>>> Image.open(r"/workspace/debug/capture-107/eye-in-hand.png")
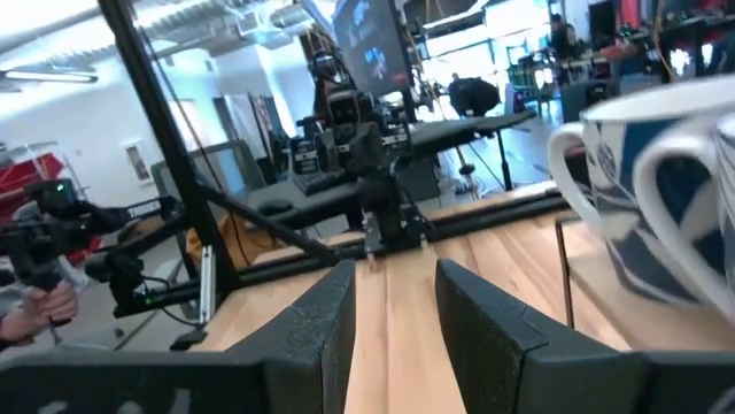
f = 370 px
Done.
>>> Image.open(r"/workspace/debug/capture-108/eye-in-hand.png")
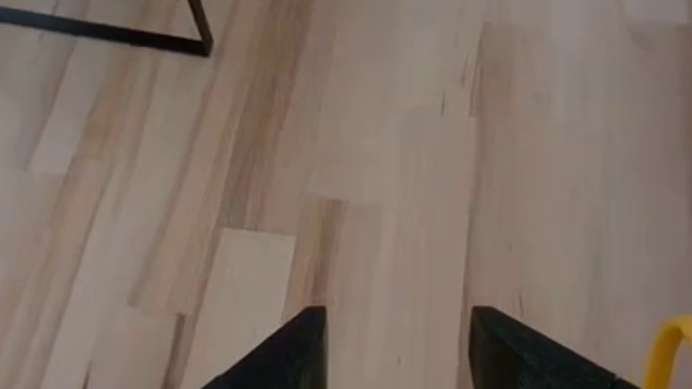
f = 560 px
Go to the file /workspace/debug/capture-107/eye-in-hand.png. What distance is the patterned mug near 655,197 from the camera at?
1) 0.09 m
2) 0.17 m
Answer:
2
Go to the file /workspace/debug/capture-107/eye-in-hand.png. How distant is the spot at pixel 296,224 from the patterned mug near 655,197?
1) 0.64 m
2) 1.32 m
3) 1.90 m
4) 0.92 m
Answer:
4
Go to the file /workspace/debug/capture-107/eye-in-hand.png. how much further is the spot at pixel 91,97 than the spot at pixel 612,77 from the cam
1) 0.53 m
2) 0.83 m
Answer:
2
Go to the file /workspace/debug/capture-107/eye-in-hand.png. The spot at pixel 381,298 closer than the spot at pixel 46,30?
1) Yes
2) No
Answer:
1
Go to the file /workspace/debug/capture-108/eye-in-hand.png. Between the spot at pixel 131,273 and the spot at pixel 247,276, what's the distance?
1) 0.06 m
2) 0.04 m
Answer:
1
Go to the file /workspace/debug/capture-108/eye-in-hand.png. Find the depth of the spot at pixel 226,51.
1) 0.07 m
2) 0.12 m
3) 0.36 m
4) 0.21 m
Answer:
3
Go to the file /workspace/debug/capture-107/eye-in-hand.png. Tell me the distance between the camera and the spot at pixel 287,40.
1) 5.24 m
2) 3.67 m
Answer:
1
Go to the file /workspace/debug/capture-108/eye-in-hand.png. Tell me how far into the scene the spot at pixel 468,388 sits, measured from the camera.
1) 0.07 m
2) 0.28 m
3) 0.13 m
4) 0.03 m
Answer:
2
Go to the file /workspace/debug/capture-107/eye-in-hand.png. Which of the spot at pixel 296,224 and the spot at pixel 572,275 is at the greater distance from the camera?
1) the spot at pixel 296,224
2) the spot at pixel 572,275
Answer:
1
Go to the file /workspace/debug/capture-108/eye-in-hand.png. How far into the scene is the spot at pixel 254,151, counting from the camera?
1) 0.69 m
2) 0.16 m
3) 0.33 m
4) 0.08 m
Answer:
3
